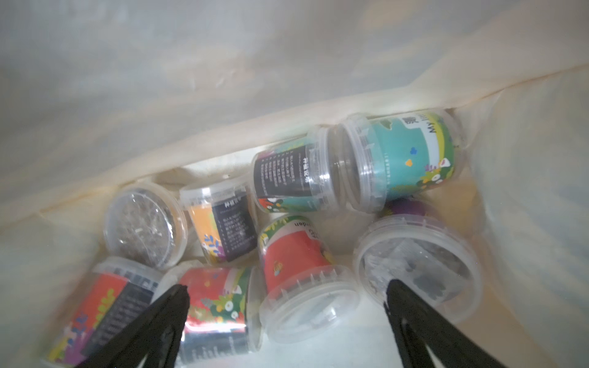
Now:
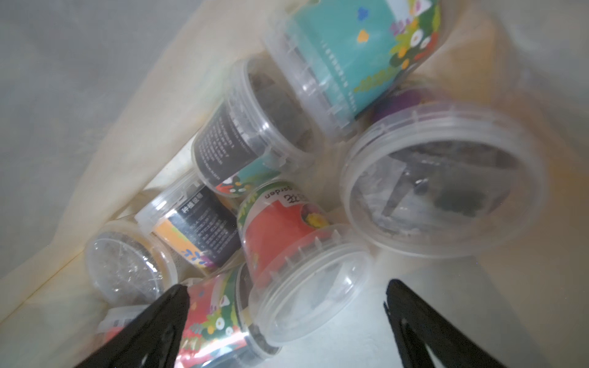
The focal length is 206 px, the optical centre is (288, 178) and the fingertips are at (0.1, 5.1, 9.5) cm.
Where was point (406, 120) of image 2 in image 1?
[418, 222]
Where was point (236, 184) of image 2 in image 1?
[276, 204]
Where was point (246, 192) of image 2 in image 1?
[277, 212]
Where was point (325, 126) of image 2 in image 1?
[364, 200]
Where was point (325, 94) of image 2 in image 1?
[374, 183]
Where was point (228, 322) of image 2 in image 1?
[236, 308]
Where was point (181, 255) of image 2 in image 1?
[199, 237]
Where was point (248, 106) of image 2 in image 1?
[320, 160]
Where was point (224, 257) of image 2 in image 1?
[234, 254]
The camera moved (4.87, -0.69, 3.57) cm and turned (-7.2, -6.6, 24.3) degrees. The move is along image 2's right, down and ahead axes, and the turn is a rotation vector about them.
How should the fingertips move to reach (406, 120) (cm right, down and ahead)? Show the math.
Same point in image 1: (418, 222)
Lens distortion: small
Corrected for the turn = (418, 222) rotated by (7.2, 6.6, -24.3) degrees = (455, 132)
Parallax in x = 455 - 406 = 49 px
Pixels from centre = 455 - 288 = 167 px
Depth = (focal length * move right - pixels from centre * move ahead) / parallax = (206 * 4.87 - 167 * 3.57) / 49 = (1003.22 - 596.19) / 49 = 407.03 / 49 = 8.3 cm
Right of the camera = (x - centre x) * depth / focal length = (406 - 288) * 8.3 / 206 = 4.8 cm
Down from the camera = (y - centre y) * depth / focal length = (120 - 178) * 8.3 / 206 = -2.3 cm
From the fingertips = (right, down, depth) - fingertips = (4.8, -2.3, 8.3) - (0.1, 5.1, 9.5) = (4.7, -7.4, -1.2) cm
Would closing now pinch that exact spot? no
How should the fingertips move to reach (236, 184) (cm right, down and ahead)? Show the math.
Same point in image 1: (276, 204)
Lens distortion: small
Corrected for the turn = (276, 204) rotated by (7.2, 6.6, -24.3) degrees = (305, 176)
Parallax in x = 305 - 236 = 69 px
Pixels from centre = 305 - 288 = 17 px
Depth = (focal length * move right - pixels from centre * move ahead) / parallax = (206 * 4.87 - 17 * 3.57) / 69 = (1003.22 - 60.69) / 69 = 942.53 / 69 = 13.7 cm
Right of the camera = (x - centre x) * depth / focal length = (236 - 288) * 13.7 / 206 = -3.5 cm
Down from the camera = (y - centre y) * depth / focal length = (184 - 178) * 13.7 / 206 = 0.4 cm
From the fingertips = (right, down, depth) - fingertips = (-3.5, 0.4, 13.7) - (0.1, 5.1, 9.5) = (-3.6, -4.7, 4.2) cm
Would closing now pinch that exact spot? no
